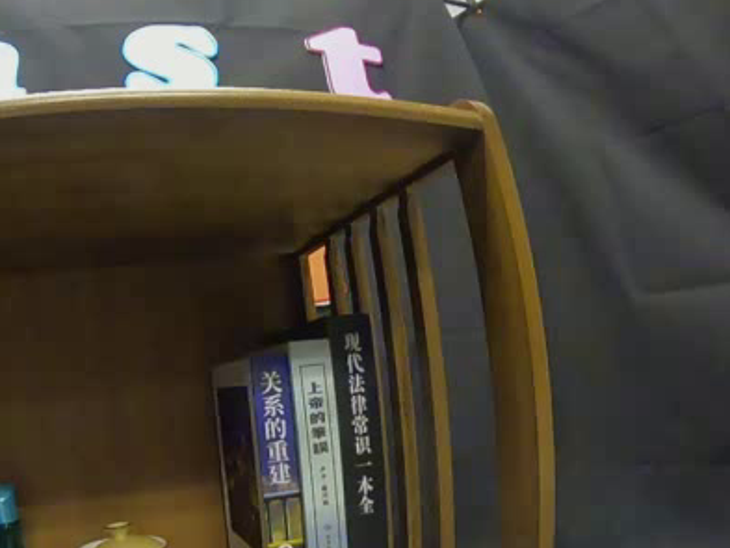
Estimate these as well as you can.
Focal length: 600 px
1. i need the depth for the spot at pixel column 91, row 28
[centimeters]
Approximately 115.8 centimeters.
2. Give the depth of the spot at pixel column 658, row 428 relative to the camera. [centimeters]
Approximately 117.3 centimeters.
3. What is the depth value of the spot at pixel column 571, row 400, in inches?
Approximately 51.6 inches.
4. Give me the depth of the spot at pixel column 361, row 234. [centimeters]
Approximately 54.4 centimeters.
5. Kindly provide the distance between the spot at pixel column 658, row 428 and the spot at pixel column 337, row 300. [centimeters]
Approximately 97.4 centimeters.
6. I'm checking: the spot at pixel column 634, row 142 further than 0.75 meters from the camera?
Yep.
